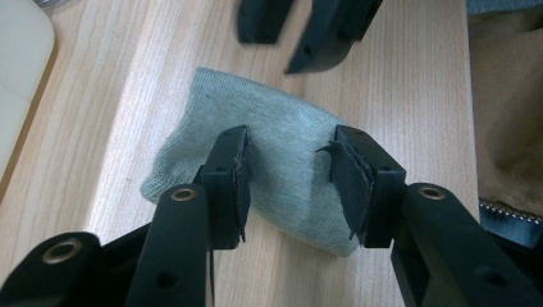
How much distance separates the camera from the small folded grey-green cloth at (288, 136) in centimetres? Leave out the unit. 9.7
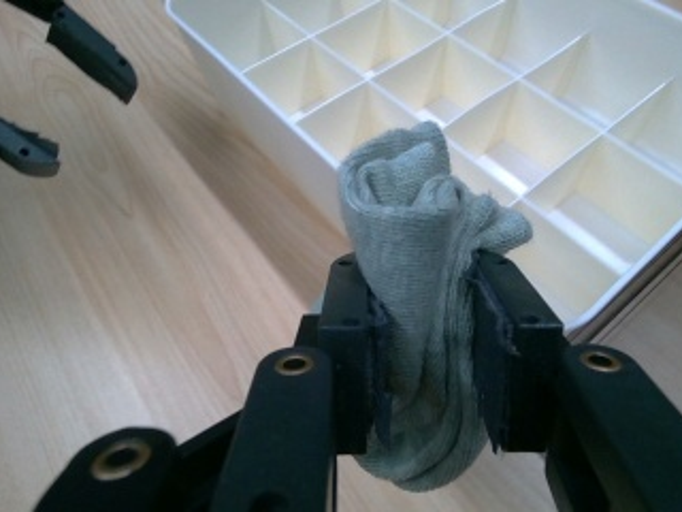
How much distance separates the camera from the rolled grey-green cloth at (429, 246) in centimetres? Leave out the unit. 8.4
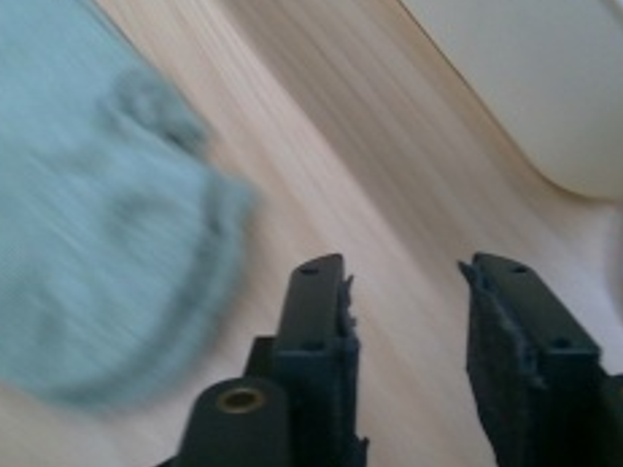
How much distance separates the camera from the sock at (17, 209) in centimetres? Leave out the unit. 17.1
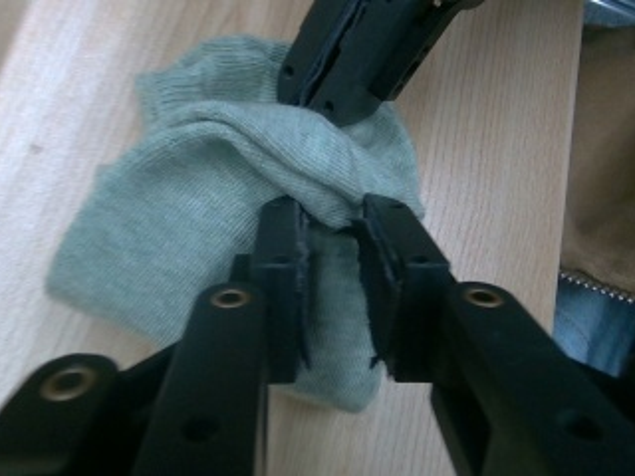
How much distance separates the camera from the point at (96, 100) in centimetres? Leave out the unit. 11.9
